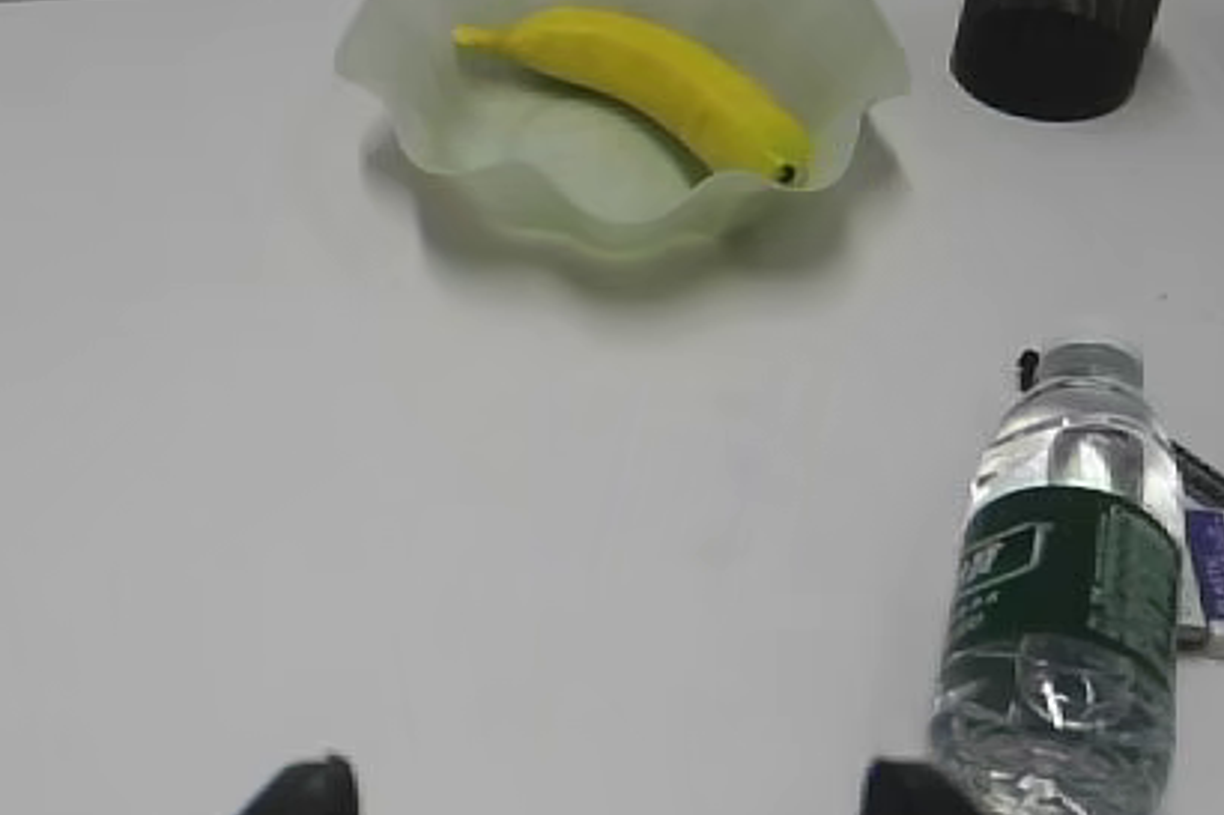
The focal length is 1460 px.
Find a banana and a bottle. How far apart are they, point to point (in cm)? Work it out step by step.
Banana: pixel (634, 61), depth ≈ 59.1 cm
Bottle: pixel (1052, 720), depth ≈ 36.2 cm
Offset across the image ≈ 24.4 cm
Depth offset = 59.1 − 36.2 = 22.9 cm
Straight-line distance = √(offset across the image² + depth offset²) = √(24.4² + 22.9²) = 33.5 cm
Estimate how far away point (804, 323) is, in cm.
53.1
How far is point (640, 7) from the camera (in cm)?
63.5
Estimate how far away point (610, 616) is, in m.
0.44
